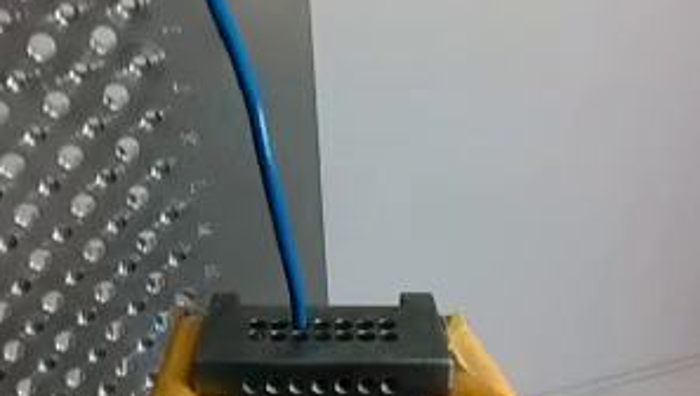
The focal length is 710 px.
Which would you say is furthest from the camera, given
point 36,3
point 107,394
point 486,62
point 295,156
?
point 486,62

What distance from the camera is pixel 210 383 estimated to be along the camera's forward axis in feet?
0.358

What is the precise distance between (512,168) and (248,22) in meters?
0.938

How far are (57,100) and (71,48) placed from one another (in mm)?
19

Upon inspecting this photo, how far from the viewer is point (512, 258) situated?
122.5 cm

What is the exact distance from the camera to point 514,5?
1017 mm

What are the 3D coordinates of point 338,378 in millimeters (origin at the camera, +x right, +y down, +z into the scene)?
(-2, 28, 110)

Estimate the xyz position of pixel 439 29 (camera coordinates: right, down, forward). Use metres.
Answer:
(0.121, -0.229, 0.993)

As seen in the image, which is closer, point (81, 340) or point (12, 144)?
point (12, 144)

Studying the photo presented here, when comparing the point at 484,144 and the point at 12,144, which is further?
the point at 484,144

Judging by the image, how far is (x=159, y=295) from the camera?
0.946 ft

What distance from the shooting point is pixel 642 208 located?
4.143 ft

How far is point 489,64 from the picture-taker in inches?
41.20

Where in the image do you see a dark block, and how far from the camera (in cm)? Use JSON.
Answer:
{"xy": [321, 352], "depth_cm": 11.2}

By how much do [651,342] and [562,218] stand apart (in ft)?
1.303

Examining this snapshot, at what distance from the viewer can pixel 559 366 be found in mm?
1373

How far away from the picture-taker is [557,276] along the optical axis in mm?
1274

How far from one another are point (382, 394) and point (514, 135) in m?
1.043
